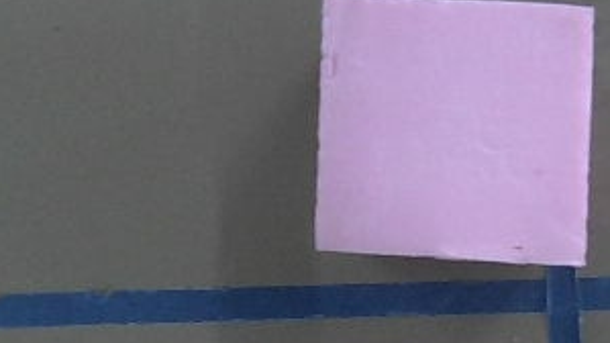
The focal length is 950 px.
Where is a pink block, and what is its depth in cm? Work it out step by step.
Position in the image: (455, 101)
Endpoints: (321, 124), (588, 134)
Apparent size = √((588 - 321)² + (134 - 124)²) = 267 px
Physical size ≈ 6.1 cm
Distance = focal length × physical size / apparent size = 950 × 6.1 / 267 = 21.7 cm
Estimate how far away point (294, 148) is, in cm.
27.5
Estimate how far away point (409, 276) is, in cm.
27.6
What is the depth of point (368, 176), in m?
0.216
